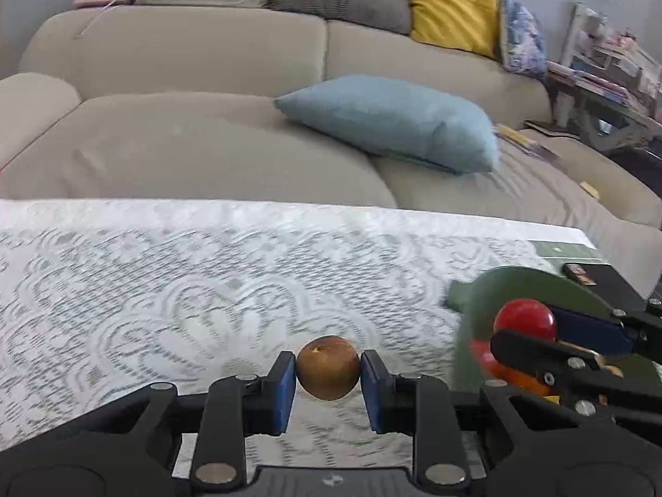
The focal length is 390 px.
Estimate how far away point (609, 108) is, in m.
1.116
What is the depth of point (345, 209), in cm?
53.1
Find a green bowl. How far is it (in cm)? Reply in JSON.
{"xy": [513, 284], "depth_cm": 32.2}
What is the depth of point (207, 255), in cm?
39.2
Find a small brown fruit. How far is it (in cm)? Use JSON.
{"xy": [328, 366], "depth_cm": 13.9}
